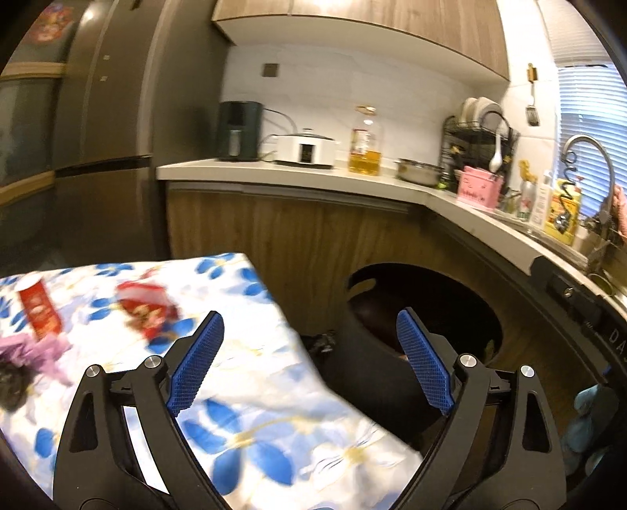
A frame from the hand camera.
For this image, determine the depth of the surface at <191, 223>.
32.3 in.
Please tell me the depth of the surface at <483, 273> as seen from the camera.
17.3 in.
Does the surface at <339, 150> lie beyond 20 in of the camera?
Yes.
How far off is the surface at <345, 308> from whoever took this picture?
9.5 in.
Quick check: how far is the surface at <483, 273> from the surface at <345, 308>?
16.1 in.
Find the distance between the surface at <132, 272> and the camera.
14.4 in.
